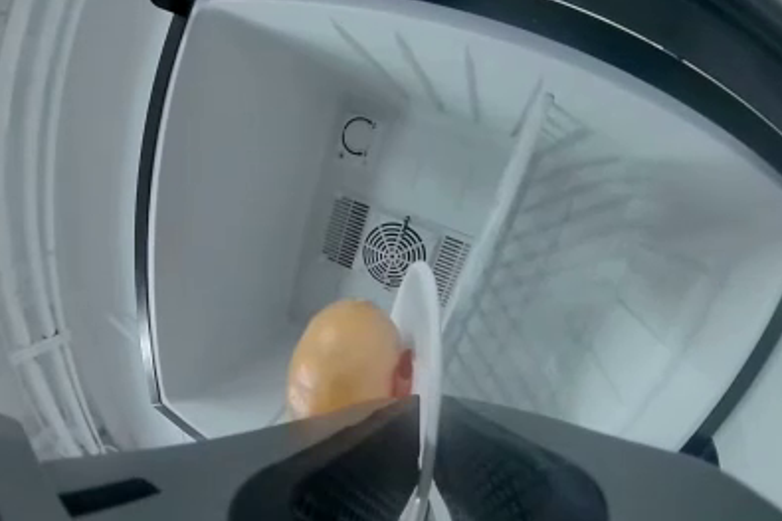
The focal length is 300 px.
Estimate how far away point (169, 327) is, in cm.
20.9
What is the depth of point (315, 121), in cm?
30.5
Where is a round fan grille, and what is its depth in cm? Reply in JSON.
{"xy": [392, 244], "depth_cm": 32.7}
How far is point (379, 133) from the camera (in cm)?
30.7
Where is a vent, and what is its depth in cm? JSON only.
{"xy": [349, 214], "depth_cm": 33.0}
